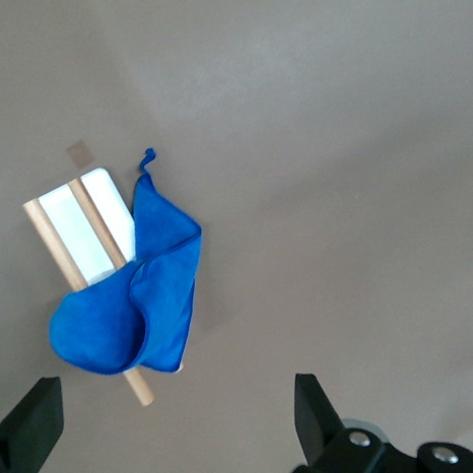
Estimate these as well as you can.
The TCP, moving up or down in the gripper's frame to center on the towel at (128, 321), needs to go 46 millimeters down.
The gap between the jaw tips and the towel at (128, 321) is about 241 millimeters.
